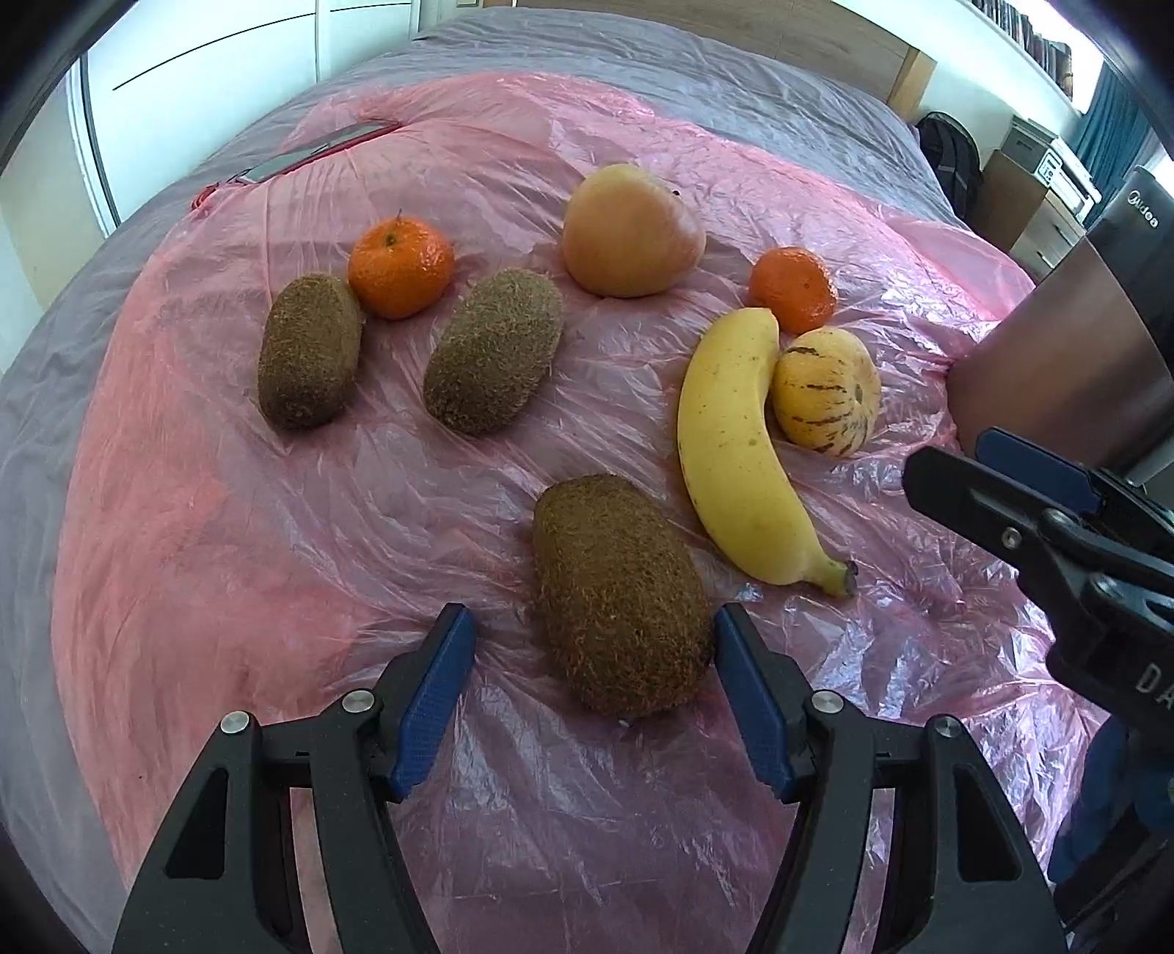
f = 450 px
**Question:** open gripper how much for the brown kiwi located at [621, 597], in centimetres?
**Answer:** ~4.1 cm

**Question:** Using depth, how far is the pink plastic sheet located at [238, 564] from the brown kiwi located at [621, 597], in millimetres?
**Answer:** ~109 mm

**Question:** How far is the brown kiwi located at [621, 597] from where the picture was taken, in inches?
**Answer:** ~4.1 in

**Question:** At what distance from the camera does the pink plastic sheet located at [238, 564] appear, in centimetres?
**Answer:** ~10.0 cm

